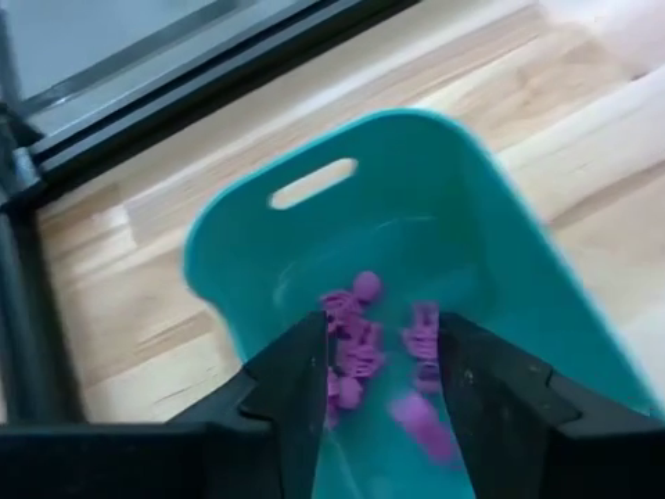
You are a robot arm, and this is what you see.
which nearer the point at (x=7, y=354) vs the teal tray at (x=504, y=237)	the teal tray at (x=504, y=237)
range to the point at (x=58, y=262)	228 millimeters
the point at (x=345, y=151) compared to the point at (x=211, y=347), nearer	the point at (x=345, y=151)
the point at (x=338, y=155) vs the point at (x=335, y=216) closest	the point at (x=338, y=155)
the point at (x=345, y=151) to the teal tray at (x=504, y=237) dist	61 millimeters
